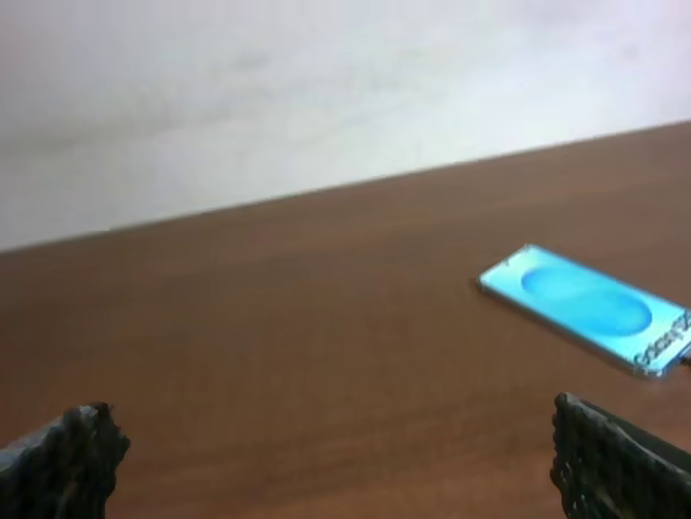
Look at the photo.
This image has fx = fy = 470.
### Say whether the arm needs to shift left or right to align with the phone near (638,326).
right

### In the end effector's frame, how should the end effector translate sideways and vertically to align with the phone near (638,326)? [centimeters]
20.0cm to the right and 10.5cm down

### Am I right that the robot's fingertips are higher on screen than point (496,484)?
yes

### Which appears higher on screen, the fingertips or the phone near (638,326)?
the phone near (638,326)

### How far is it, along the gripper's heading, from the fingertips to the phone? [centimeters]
19.0cm

